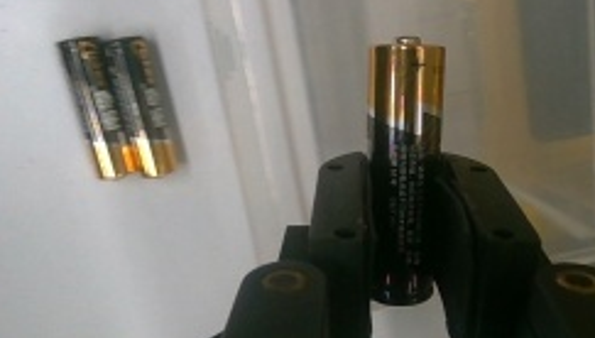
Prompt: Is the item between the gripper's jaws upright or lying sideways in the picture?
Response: It is upright in the picture, with its gold end at the top.

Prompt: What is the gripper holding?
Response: A black-and-gold battery

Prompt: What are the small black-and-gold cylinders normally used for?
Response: They are used to supply power to small electrical devices.

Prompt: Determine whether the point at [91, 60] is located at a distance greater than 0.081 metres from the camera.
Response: yes

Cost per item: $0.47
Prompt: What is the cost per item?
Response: $0.47

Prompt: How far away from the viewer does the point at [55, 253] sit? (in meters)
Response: 0.214 metres

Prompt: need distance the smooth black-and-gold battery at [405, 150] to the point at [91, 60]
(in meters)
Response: 0.130 metres

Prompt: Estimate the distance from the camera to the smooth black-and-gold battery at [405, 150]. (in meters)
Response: 0.099 metres

